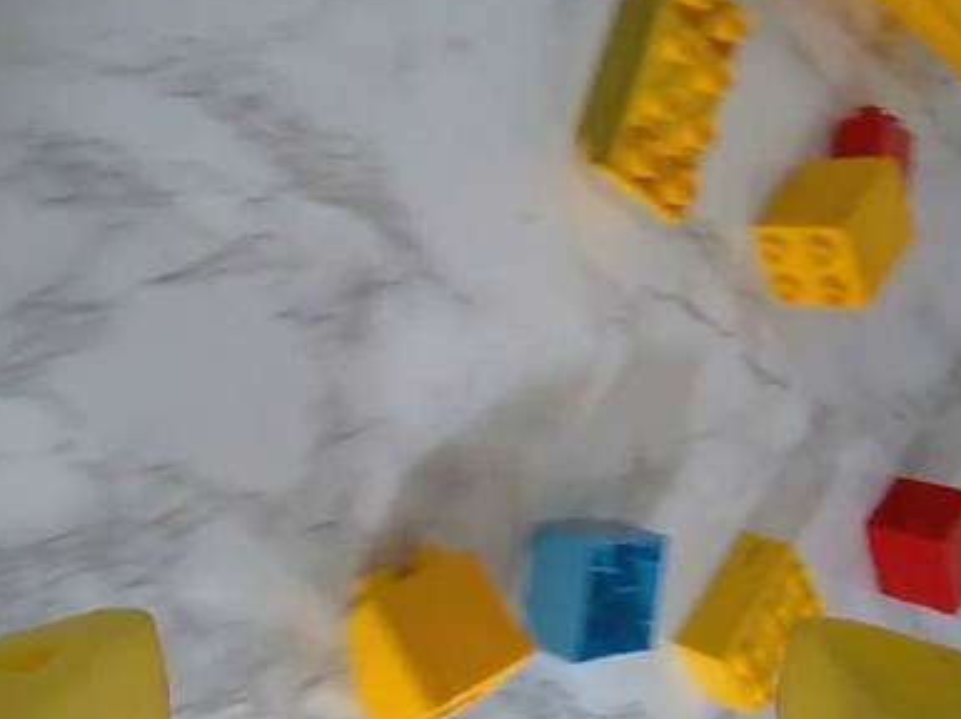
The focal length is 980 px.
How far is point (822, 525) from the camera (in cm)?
36.3
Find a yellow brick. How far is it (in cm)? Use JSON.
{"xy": [430, 640], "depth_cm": 21.4}
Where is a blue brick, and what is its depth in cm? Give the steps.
Pixel: (595, 590)
Edge pixels: (591, 661), (597, 521)
Apparent size = sqrt((597 - 591)^2 + (661 - 521)^2) = 140 px
True size: about 3.6 cm
Depth = focal length * true size / apparent size = 980 * 3.6 / 140 = 25.2 cm
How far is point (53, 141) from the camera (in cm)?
17.4
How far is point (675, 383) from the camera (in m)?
0.297
